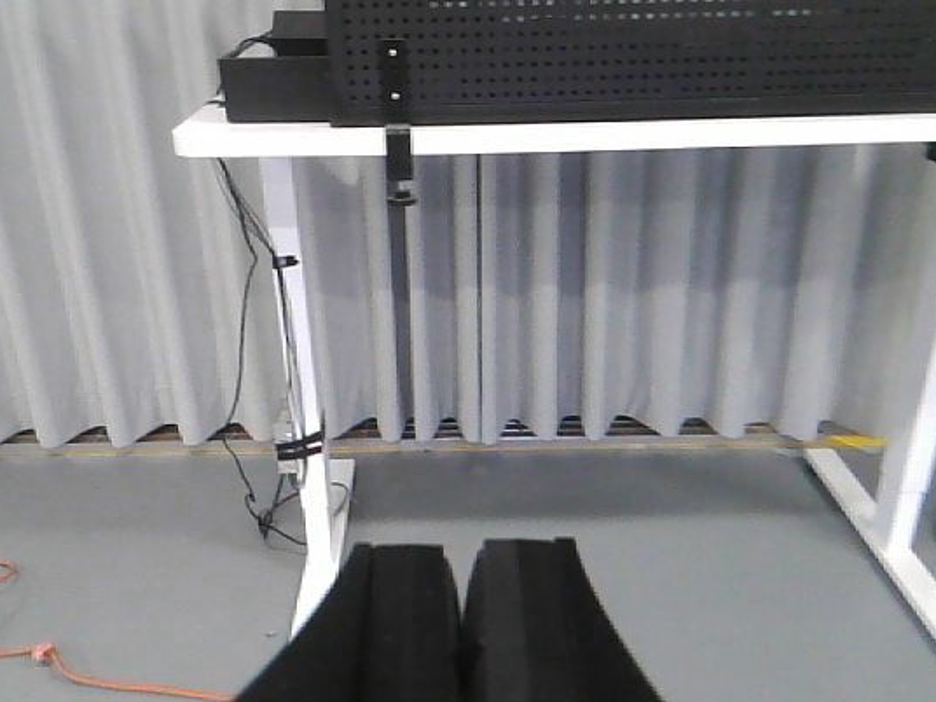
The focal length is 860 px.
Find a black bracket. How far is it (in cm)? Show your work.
Location: (395, 51)
Endpoints: (392, 41), (402, 204)
Apparent size = √((402 − 392)² + (204 − 41)²) = 163 px
Actual size ≈ 18.0 cm
Depth = focal length × actual size / apparent size = 860 × 18.0 / 163 = 95.0 cm
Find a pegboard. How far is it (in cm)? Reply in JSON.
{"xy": [488, 60], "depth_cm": 97.7}
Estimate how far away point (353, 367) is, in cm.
194.8
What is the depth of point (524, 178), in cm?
172.7
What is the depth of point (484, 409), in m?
1.929
